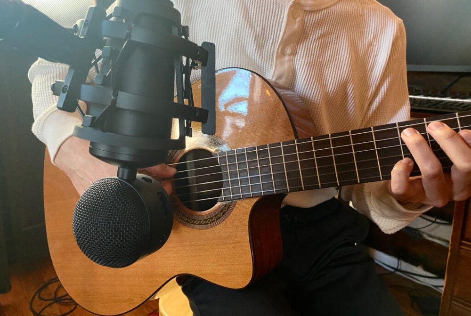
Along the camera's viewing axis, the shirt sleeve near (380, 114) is 66 cm out.
